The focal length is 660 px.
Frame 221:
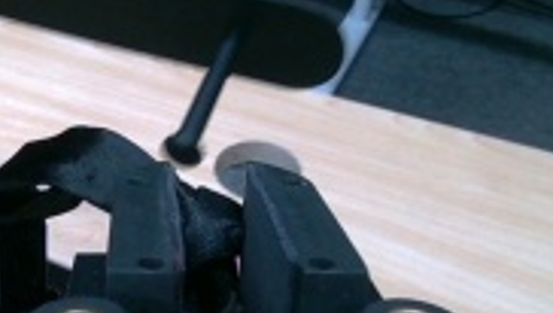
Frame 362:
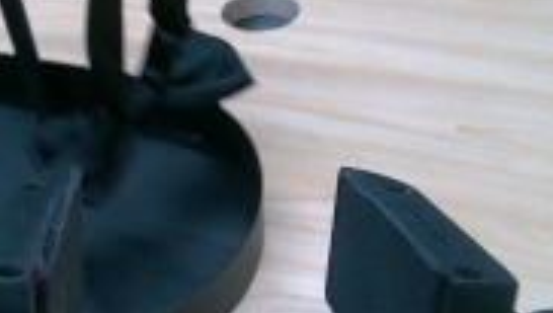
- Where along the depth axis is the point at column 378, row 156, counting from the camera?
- 0.332m
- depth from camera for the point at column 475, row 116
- 0.353m
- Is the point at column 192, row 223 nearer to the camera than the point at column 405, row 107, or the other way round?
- The point at column 192, row 223
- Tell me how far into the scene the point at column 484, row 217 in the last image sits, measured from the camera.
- 0.303m
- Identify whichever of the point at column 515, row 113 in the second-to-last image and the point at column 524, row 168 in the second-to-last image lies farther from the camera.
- The point at column 515, row 113 in the second-to-last image
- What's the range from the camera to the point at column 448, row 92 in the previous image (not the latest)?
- 1.533m
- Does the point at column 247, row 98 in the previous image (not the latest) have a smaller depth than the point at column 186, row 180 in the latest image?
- No
